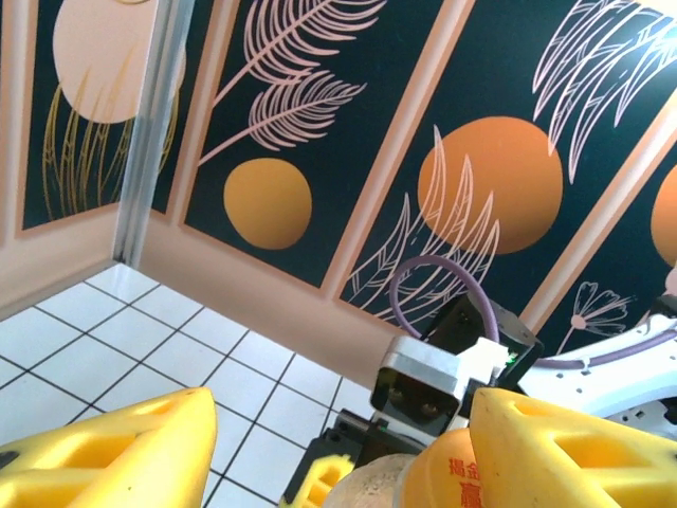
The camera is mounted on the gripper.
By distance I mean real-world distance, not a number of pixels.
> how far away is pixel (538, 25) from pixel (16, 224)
approximately 81.5 cm
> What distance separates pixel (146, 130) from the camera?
approximately 76.9 cm
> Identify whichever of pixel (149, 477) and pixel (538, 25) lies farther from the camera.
pixel (538, 25)
